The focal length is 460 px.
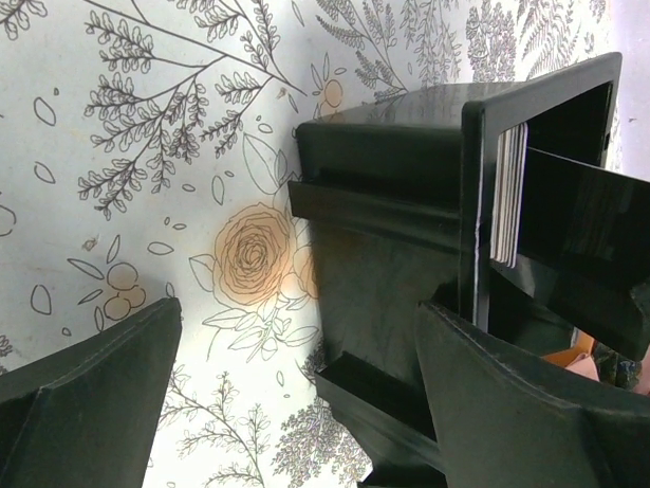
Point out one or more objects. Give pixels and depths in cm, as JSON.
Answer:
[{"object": "box", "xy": [606, 226], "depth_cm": 14.4}]

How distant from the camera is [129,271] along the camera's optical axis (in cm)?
13.5

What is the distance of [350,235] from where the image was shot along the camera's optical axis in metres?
0.17

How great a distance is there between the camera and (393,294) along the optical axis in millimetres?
162

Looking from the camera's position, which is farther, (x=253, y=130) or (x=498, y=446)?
(x=253, y=130)

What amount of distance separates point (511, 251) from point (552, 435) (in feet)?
0.32

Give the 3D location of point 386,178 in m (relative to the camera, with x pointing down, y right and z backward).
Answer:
(-0.021, 0.019, -0.145)

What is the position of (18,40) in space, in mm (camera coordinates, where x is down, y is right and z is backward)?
(-48, -72, -103)

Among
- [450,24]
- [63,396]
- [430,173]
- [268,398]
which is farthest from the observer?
[450,24]

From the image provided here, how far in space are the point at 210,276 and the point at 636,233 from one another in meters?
0.13

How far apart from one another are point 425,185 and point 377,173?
0.02 m

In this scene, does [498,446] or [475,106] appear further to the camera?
[475,106]

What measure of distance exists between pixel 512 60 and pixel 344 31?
16.1cm

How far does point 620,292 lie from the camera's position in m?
0.14

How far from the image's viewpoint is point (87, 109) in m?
0.12

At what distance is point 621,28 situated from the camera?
17.55 inches

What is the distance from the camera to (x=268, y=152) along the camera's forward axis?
0.17 meters

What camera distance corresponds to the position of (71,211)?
0.12 m
